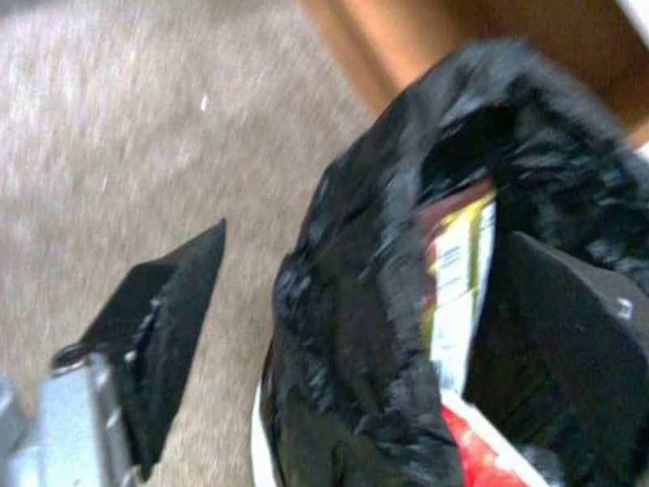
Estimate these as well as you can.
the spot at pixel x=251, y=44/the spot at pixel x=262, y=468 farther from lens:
the spot at pixel x=251, y=44
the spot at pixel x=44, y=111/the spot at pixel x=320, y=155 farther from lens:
the spot at pixel x=320, y=155
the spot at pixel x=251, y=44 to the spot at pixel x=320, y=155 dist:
13.4 centimeters
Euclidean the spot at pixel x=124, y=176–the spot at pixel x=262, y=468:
23.6 centimeters
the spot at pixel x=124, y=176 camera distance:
37.5 centimeters
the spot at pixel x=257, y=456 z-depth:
34.4 centimeters
